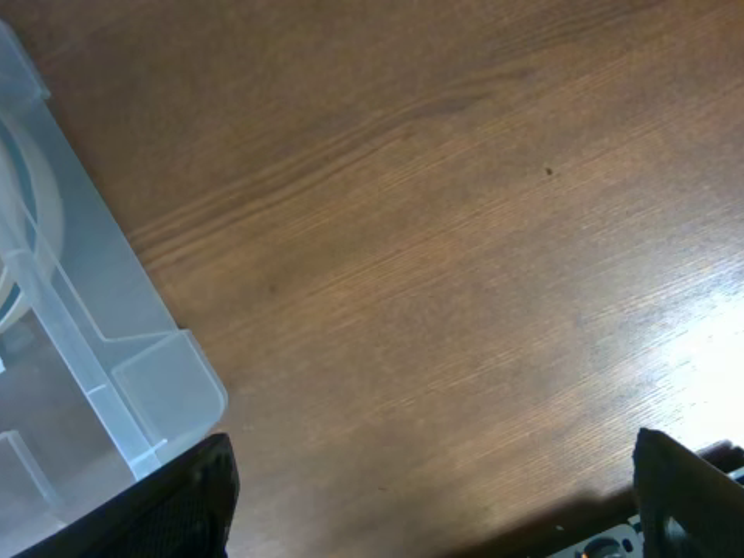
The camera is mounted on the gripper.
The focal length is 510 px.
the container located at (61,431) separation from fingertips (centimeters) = 43.1
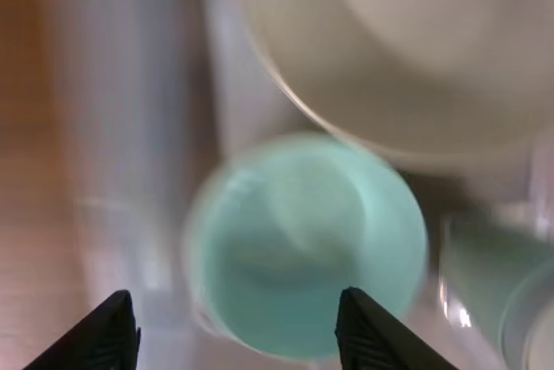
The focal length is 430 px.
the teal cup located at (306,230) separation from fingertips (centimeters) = 20.1
